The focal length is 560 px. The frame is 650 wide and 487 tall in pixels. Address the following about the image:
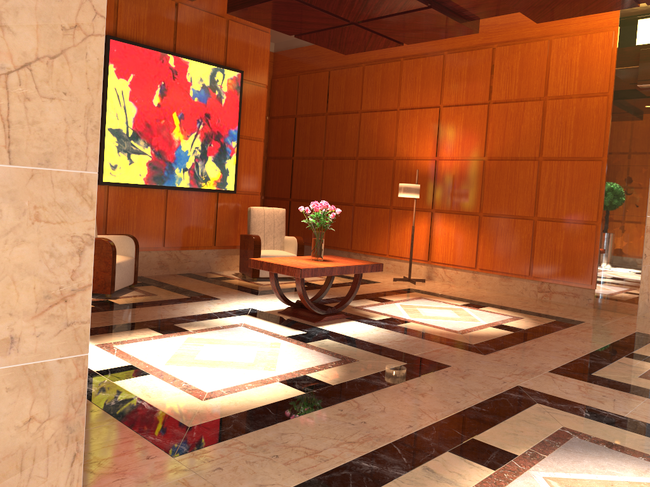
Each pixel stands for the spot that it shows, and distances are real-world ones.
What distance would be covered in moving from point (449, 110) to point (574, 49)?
1.90 m

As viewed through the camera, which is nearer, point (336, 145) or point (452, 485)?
point (452, 485)

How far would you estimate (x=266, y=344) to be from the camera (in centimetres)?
433

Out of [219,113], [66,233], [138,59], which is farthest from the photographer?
[219,113]

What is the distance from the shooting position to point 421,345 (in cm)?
463

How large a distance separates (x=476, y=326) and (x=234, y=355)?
260 cm

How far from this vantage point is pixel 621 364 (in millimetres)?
4446

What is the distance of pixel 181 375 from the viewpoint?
3.50 meters

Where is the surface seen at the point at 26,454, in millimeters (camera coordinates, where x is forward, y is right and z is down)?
(1736, -922, 721)

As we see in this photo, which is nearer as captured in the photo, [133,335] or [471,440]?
[471,440]

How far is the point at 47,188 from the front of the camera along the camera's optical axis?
5.64 ft

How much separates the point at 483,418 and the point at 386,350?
4.39 ft

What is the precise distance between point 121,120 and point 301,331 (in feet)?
11.9

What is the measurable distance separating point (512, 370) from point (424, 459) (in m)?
1.78

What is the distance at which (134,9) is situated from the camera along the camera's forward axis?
6.79 meters

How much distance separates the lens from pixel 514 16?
7817mm

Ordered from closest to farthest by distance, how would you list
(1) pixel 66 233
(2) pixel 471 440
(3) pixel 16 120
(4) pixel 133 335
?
1. (3) pixel 16 120
2. (1) pixel 66 233
3. (2) pixel 471 440
4. (4) pixel 133 335

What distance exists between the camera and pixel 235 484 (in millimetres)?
2234

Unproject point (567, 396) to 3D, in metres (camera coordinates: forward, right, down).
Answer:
(3.60, 1.55, 1.12)

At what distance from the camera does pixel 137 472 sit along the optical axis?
7.47 feet

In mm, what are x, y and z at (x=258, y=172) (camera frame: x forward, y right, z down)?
(8380, -988, -719)

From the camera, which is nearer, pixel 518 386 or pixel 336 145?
pixel 518 386

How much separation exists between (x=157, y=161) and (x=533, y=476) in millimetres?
5834
